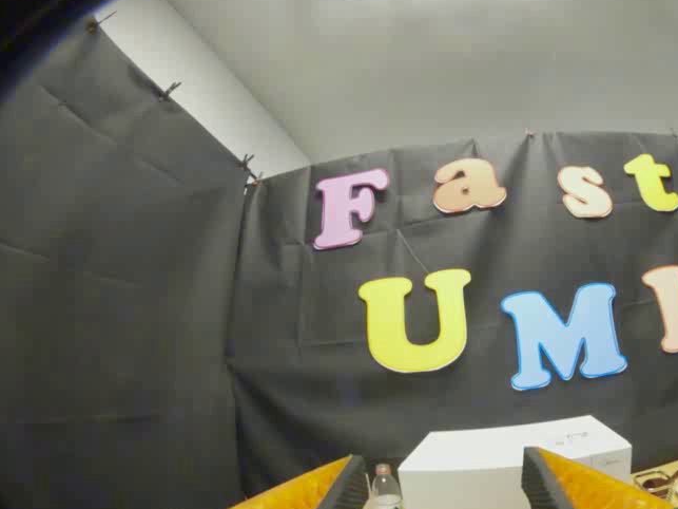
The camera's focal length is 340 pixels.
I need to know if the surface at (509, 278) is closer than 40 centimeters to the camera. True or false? False.
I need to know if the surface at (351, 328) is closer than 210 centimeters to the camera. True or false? True.
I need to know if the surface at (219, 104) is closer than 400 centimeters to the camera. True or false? True.
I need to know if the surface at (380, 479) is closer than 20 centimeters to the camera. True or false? False.
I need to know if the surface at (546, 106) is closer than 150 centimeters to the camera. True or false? False.
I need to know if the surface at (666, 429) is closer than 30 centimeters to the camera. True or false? False.
